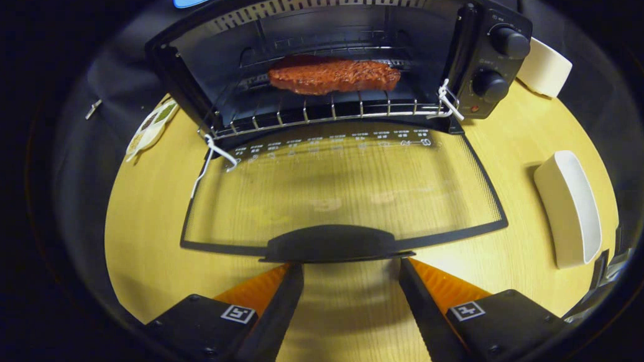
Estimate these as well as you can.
How far are the spot at pixel (222, 161) and the spot at pixel (210, 203) from each other, in millimetres? Roughly is fine. 57 mm
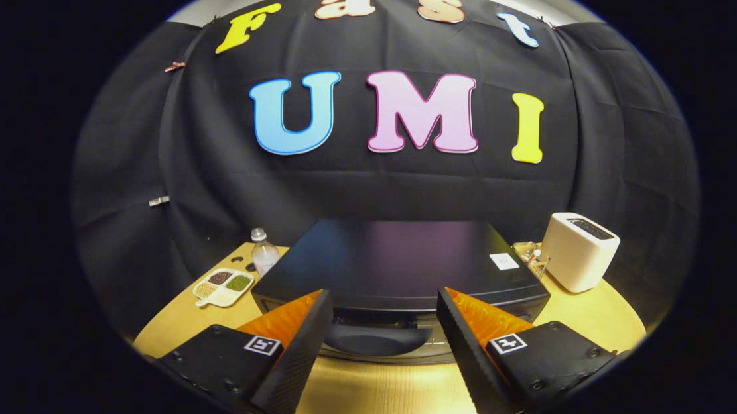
How far are the spot at pixel (503, 146) and the black toaster oven at pixel (397, 261) from each other, in millimetres? Roughly is fine. 629 mm
